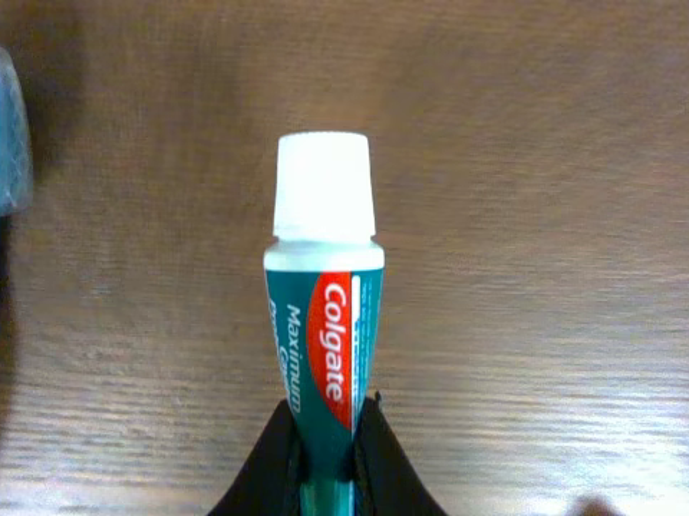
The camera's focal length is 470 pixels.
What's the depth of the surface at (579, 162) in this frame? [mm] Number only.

117

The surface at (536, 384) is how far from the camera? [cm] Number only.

12.2

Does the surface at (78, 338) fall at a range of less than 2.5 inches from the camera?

no

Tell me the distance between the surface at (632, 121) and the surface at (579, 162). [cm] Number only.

1.6

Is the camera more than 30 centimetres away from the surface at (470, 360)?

no

